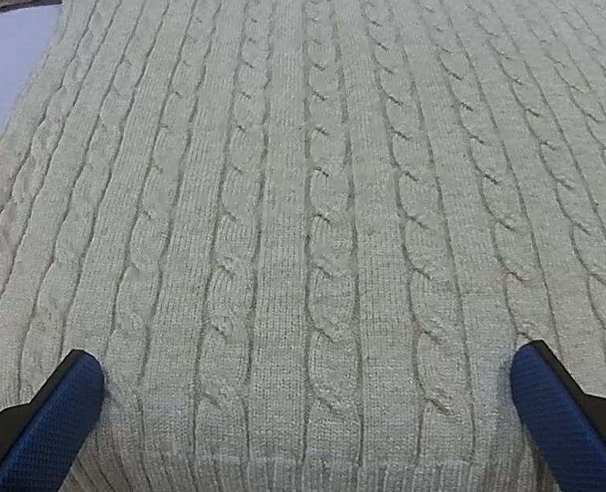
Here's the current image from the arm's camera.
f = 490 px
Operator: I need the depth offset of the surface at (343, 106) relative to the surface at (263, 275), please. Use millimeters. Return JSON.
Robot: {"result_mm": 35}
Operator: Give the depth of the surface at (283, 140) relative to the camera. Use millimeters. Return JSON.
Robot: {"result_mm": 144}
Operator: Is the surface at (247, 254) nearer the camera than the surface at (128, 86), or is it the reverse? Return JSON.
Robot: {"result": "surface at (247, 254)"}
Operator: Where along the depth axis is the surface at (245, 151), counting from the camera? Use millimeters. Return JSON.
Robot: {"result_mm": 142}
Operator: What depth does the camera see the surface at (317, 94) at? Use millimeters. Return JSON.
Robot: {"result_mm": 157}
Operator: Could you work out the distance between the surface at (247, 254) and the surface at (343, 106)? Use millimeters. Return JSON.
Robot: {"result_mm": 63}
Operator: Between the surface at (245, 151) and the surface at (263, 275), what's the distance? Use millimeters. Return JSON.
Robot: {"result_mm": 43}
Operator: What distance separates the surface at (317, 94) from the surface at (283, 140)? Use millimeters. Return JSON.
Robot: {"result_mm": 25}
